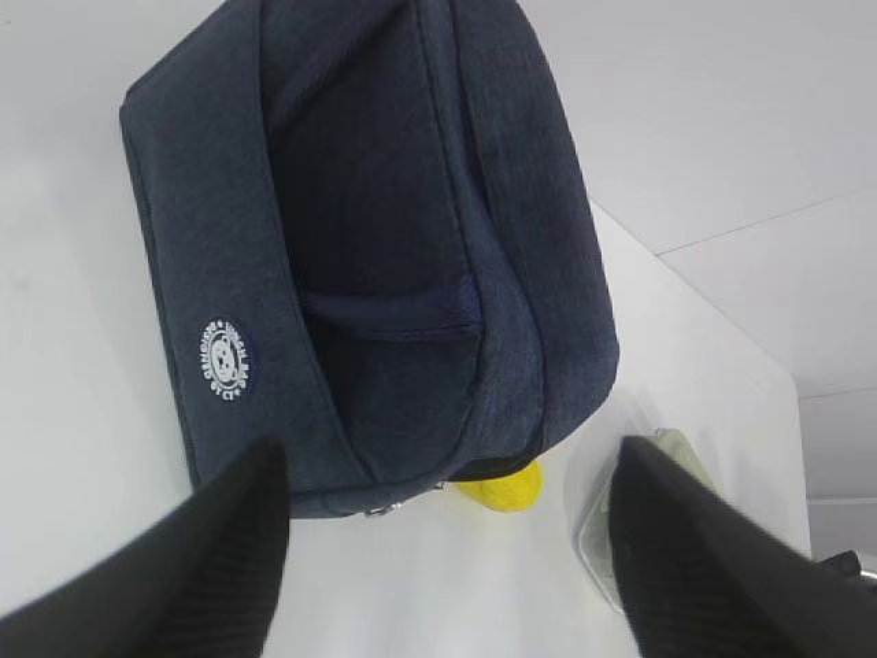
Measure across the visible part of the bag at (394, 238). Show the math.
Real size ≈ 21.3 cm
Edges: (153, 287), (587, 200)
Apparent size = √((587 − 153)² + (287 − 200)²) = 443 px
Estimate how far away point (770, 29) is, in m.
0.471
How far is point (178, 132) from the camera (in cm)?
30.2
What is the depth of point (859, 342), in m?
0.801
